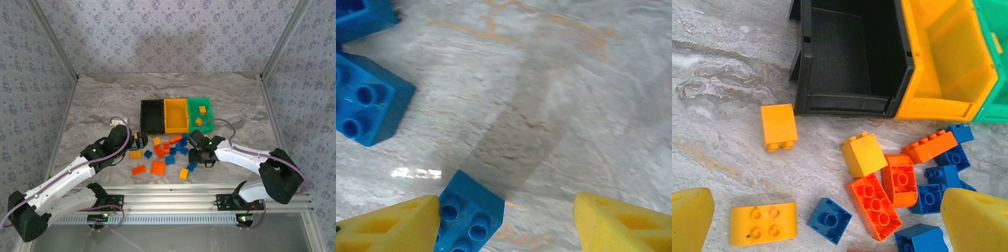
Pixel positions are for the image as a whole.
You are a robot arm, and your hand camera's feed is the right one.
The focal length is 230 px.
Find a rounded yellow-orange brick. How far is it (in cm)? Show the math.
Position in the image: (762, 224)
Opposite edges: (730, 227), (796, 221)
Span in the image = √((796 - 730)² + (227 - 221)²) = 66 px
Actual span ≈ 6.0 cm
Distance = focal length × actual span / span in the image = 230 × 6.0 / 66 = 20.9 cm
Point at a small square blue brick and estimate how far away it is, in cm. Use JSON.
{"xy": [830, 220], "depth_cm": 22.8}
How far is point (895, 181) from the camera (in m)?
0.259
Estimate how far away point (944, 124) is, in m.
0.332
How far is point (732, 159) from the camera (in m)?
0.233
